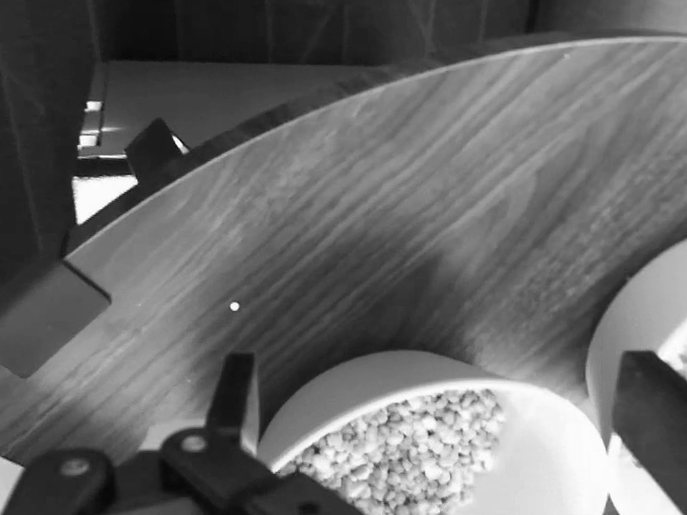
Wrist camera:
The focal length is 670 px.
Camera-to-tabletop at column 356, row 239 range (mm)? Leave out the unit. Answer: 280
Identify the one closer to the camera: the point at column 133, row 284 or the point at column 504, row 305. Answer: point at column 133, row 284
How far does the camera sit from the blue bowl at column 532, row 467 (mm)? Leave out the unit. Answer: 325
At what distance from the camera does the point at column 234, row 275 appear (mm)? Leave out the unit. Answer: 272
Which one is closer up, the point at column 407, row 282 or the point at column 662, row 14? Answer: point at column 407, row 282
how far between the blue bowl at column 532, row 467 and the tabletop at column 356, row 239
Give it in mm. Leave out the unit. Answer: 146
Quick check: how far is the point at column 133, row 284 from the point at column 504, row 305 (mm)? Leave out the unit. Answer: 169
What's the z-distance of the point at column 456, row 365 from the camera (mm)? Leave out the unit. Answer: 279
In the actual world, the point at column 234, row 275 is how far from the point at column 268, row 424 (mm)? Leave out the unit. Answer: 81
